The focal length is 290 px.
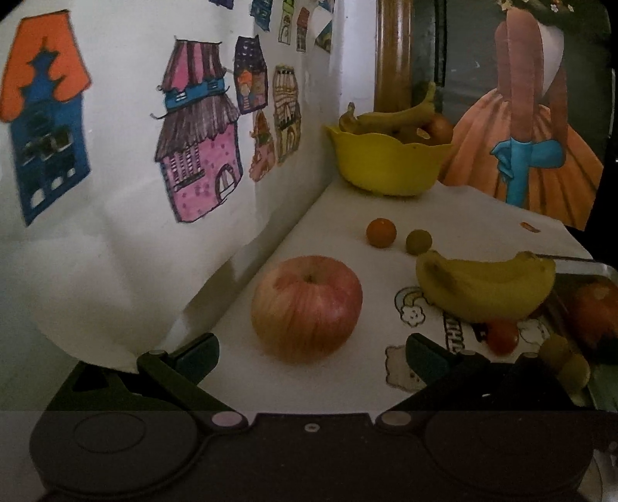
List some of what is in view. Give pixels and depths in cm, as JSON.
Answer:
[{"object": "yellow bowl", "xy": [386, 164], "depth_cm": 38.0}]

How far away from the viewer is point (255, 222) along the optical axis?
22.8 centimetres

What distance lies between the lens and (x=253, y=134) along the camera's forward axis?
0.660 ft

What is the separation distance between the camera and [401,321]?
20.7 cm

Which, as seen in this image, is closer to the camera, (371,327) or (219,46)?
(219,46)

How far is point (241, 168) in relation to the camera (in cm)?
19.7

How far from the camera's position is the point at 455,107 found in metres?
0.618

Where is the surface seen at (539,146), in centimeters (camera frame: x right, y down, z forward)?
(65.0, -34.4, 57.8)

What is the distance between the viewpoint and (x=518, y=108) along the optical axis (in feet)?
1.806

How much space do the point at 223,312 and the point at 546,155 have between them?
907 mm

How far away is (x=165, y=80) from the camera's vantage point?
0.363 feet

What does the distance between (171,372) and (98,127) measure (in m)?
0.102

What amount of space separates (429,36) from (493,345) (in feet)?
2.532

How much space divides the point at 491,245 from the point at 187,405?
372 millimetres

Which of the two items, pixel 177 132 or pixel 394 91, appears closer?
pixel 177 132

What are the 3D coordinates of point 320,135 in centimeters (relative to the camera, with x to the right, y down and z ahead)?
(1.3, -19.8, 40.7)

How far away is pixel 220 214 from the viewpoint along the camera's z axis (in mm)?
184

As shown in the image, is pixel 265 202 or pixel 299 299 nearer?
pixel 299 299
